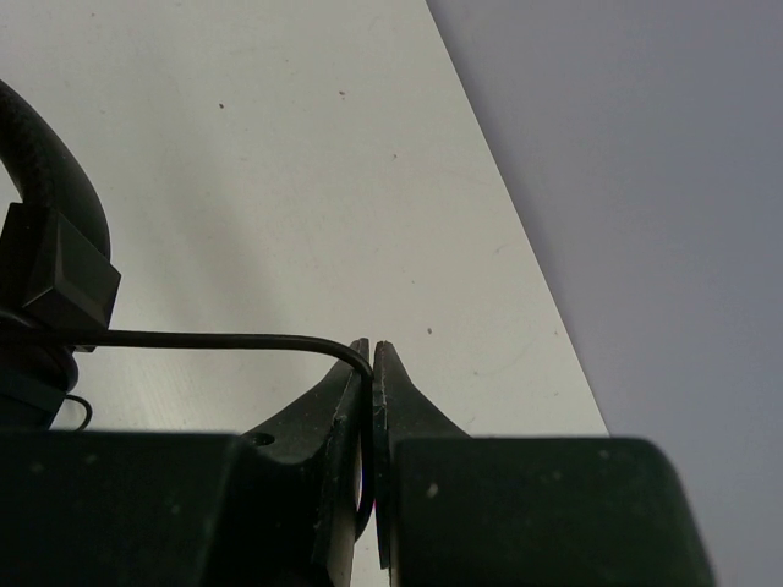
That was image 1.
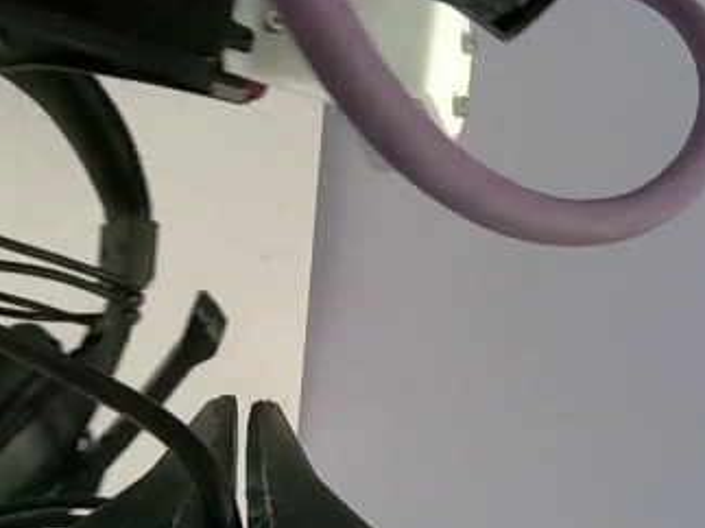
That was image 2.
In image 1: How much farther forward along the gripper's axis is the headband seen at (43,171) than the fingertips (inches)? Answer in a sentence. The fingertips would come level with the headband seen at (43,171) after a forward move of 0.5 in.
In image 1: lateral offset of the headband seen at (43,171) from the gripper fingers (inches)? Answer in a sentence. Seen from the wrist camera, the headband seen at (43,171) is offset from the fingertips by 3.0 in left.
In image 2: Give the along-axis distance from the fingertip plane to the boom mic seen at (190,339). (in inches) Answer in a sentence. The forward offset of the boom mic seen at (190,339) from the gripper's fingertips along the tool axis is 3.2 in.
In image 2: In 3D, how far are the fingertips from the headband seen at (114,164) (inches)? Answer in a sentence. From the end effector fingertips to the headband seen at (114,164) it is 6.9 in.
